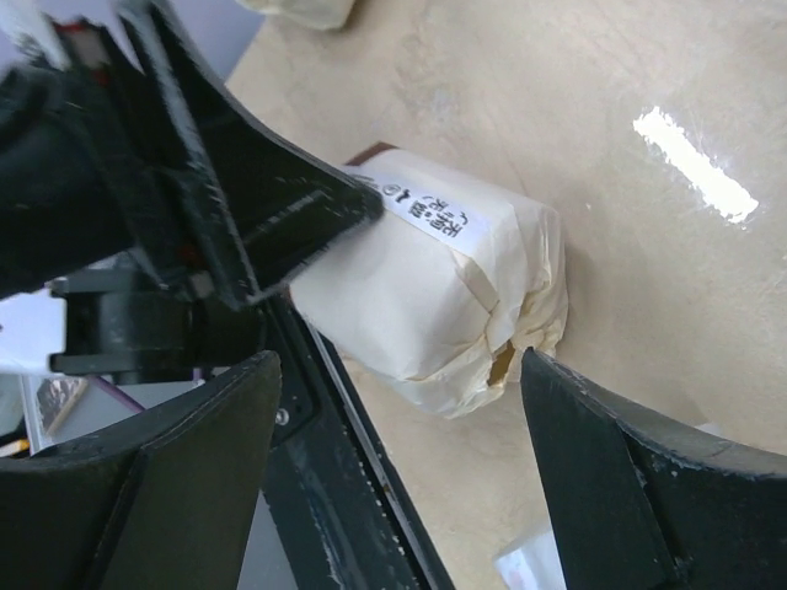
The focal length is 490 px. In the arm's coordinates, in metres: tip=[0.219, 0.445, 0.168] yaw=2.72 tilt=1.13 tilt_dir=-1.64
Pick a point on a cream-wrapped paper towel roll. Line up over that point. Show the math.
Cream-wrapped paper towel roll: pixel (438, 295)
Where the gripper would land: (563, 365)
Gap right in the image ≈ -0.015 m
Gap up in the image ≈ 0.027 m
Image right, in the arm's axes = (cos(yaw), sin(yaw)) = (cos(2.72), sin(2.72)) = (-0.912, 0.409)
Image up, in the arm's axes = (-sin(yaw), cos(yaw)) = (-0.409, -0.912)
Move = gap right × image right + gap up × image up = -0.015 × (-0.912, 0.409) + 0.027 × (-0.409, -0.912) = (0.003, -0.031) m
New position = tip + move = (0.219, 0.445) + (0.003, -0.031) = (0.222, 0.414) m
Distance to move = √(0.003² + (-0.031)²) = 0.031 m
Lined up before moving (within 0.02 m)? 0.031 ≥ 0.02, so no
